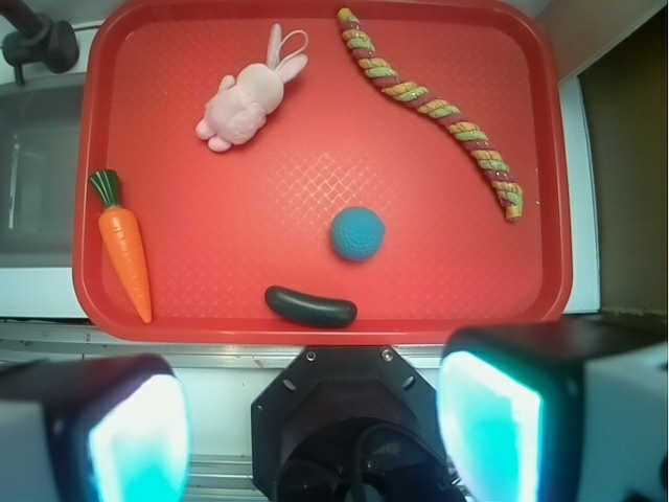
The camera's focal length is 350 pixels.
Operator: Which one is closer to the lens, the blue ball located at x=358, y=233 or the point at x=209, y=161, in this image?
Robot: the blue ball located at x=358, y=233
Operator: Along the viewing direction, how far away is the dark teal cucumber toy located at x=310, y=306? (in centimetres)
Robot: 26.1 centimetres
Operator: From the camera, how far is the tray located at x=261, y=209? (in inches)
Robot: 11.1 inches
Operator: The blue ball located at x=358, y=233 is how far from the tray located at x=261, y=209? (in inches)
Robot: 3.4 inches
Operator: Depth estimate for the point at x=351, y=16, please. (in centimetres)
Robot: 28.6 centimetres
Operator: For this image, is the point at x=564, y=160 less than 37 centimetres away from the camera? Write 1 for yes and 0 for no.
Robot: 1
